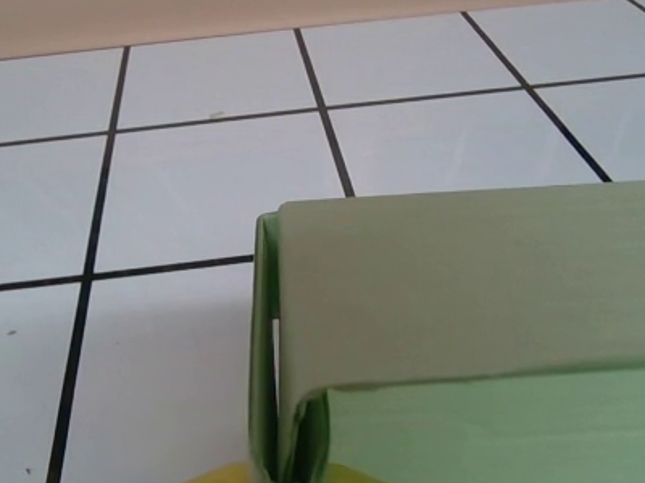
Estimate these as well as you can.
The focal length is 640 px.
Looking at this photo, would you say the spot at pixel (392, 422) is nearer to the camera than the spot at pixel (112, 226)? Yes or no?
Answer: yes
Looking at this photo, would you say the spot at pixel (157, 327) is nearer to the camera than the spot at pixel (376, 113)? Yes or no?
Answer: yes
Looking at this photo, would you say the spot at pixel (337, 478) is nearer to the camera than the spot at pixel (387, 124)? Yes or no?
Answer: yes
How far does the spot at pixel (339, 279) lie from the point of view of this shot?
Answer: 9.0 cm
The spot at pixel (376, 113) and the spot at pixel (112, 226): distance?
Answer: 13.3 cm
